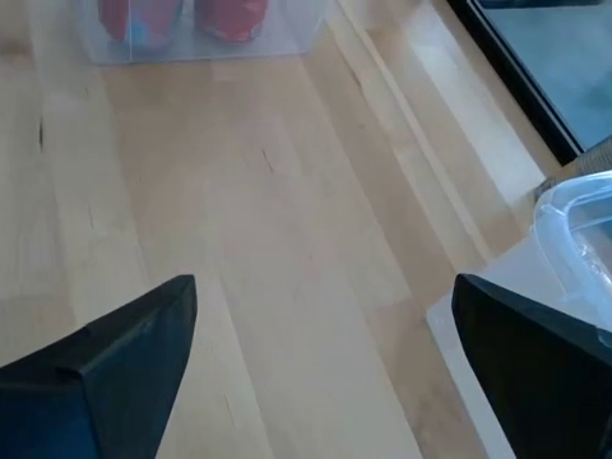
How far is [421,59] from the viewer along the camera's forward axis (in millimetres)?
469

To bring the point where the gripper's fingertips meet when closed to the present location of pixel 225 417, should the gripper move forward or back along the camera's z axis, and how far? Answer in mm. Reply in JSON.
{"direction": "forward", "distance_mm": 143}

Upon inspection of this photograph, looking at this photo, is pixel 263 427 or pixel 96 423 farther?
pixel 263 427

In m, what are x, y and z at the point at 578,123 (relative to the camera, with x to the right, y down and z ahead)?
(1.325, -0.519, 2.040)

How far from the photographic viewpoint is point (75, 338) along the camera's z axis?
68 millimetres

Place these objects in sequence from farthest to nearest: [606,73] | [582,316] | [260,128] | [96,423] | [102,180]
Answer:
[606,73] → [260,128] → [102,180] → [582,316] → [96,423]

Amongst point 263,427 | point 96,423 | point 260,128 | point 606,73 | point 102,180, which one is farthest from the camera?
point 606,73

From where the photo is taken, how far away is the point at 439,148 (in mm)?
412

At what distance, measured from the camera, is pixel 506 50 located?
1.613 ft

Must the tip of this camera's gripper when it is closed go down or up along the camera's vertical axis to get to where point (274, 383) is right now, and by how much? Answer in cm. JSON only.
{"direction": "down", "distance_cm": 8.2}

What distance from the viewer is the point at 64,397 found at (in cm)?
5.2

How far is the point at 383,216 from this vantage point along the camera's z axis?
0.355 m

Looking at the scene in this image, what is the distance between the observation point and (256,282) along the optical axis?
0.298 meters

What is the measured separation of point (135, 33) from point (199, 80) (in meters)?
0.063

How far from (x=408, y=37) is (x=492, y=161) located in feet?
0.587

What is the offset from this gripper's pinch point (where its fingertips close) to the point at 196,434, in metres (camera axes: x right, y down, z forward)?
(-0.072, 0.105, 0.135)

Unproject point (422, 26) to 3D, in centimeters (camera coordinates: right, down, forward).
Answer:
(14.0, -24.5, 50.0)

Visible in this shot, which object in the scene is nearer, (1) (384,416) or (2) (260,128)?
(1) (384,416)

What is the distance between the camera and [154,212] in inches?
11.83

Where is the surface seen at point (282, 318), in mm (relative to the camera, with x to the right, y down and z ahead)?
(-17, 63, 292)

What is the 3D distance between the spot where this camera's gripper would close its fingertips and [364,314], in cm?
20.9

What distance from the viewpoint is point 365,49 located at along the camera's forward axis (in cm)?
45.1

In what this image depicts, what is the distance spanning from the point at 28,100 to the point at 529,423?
37.6 cm

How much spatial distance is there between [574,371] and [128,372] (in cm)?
7.5

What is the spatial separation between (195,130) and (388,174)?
17.4 cm

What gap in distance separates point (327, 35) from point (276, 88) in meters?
0.107

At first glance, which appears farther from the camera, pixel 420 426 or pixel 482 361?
pixel 420 426
